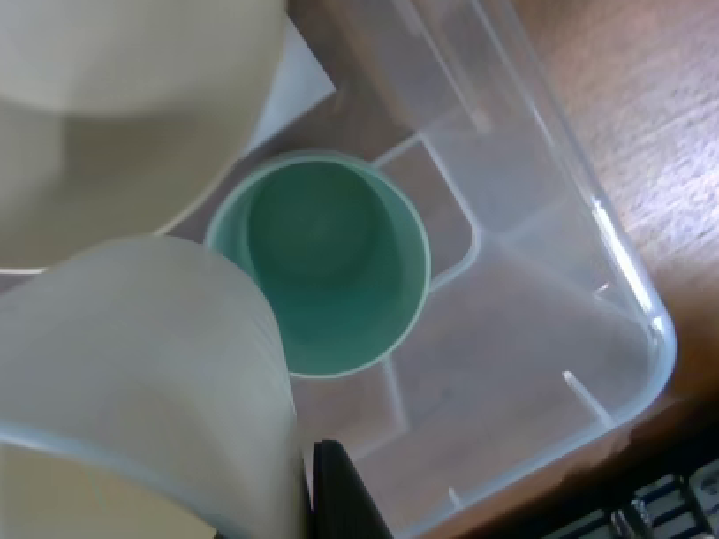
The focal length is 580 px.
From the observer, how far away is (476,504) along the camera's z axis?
0.371 m

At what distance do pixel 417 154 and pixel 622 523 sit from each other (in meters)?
0.257

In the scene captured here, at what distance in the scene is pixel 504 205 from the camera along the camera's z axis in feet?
1.016

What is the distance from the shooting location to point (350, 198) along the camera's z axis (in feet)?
0.845

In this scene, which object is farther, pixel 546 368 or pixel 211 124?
pixel 546 368

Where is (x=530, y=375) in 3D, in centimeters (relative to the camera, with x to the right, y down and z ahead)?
(9.9, 6.2, 34.5)

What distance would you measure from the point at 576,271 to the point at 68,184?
265mm

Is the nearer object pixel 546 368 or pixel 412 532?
pixel 546 368

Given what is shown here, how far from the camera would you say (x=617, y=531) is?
1.190 ft

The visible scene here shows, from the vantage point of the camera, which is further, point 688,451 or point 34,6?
point 688,451

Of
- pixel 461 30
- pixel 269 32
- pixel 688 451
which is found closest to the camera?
pixel 269 32

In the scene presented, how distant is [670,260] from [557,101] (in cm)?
11.3

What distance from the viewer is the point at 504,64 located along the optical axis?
286 mm

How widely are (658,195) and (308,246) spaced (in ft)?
0.631

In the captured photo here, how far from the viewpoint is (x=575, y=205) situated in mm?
314

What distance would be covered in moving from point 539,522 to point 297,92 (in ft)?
0.980

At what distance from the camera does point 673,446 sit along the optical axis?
0.369 m

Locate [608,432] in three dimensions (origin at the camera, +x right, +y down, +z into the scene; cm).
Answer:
(15.2, 10.0, 36.5)

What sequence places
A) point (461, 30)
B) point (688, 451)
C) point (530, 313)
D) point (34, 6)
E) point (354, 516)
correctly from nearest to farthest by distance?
1. point (354, 516)
2. point (34, 6)
3. point (461, 30)
4. point (530, 313)
5. point (688, 451)

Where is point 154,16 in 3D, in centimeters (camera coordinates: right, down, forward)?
(-8.8, -10.8, 23.8)

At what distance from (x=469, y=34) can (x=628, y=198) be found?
4.83 inches

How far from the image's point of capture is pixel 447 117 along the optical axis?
291 mm

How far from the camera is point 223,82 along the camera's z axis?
225 mm
